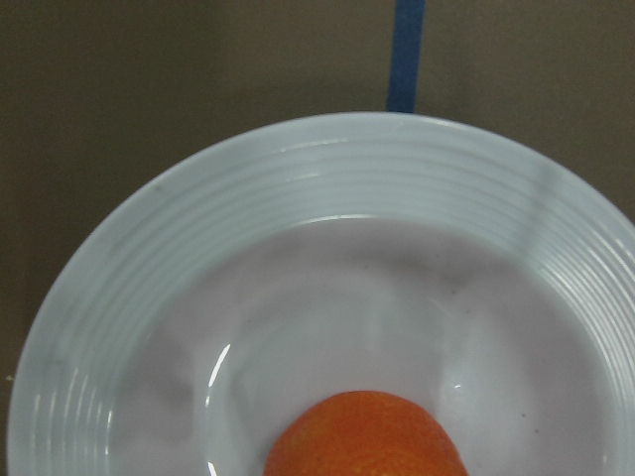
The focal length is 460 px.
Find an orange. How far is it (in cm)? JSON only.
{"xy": [364, 431], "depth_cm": 13.6}
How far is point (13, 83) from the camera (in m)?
0.161
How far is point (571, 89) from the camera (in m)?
0.163
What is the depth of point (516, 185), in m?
0.132
